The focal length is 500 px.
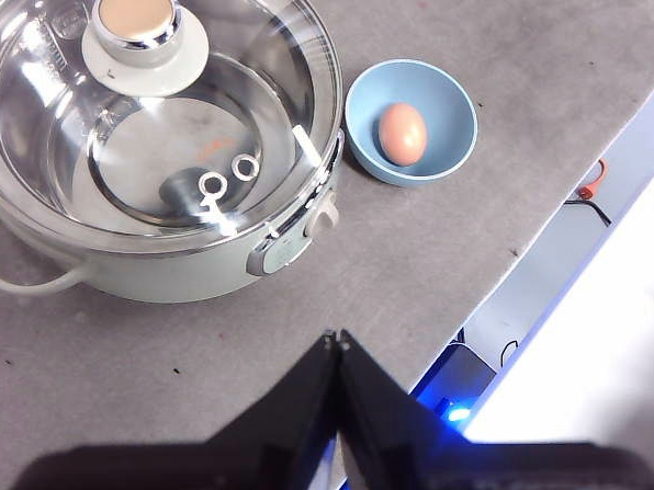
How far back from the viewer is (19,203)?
0.972ft

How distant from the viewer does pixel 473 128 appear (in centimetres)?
43.7

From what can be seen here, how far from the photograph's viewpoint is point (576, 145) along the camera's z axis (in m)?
0.518

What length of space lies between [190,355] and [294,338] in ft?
0.280

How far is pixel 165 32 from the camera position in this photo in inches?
10.98

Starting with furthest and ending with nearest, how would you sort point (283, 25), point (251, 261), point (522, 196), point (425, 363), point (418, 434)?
point (522, 196) > point (425, 363) > point (283, 25) > point (251, 261) > point (418, 434)

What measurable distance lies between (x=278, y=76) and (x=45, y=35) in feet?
0.545

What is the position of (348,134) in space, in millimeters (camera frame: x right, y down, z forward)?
(19, -97, 436)

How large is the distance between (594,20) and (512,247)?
312 mm

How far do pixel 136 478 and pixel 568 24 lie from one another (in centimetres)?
65.5

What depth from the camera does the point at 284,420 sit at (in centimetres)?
8.5

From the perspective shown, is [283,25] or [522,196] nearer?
[283,25]

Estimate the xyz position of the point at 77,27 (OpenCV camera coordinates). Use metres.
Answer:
(-0.175, -0.153, 0.355)

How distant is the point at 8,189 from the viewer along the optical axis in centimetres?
29.9

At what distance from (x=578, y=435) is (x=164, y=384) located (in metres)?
0.348

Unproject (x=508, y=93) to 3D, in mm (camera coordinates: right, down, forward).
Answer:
(193, -161, 528)

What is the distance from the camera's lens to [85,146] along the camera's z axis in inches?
15.78

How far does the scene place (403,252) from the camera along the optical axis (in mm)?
458

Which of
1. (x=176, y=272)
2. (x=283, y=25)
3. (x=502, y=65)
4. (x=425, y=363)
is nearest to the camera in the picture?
(x=176, y=272)

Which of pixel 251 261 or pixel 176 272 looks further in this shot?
pixel 251 261

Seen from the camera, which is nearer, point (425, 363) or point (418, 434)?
point (418, 434)

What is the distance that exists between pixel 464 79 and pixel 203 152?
0.288 m

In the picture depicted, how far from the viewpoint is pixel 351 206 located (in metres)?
0.465
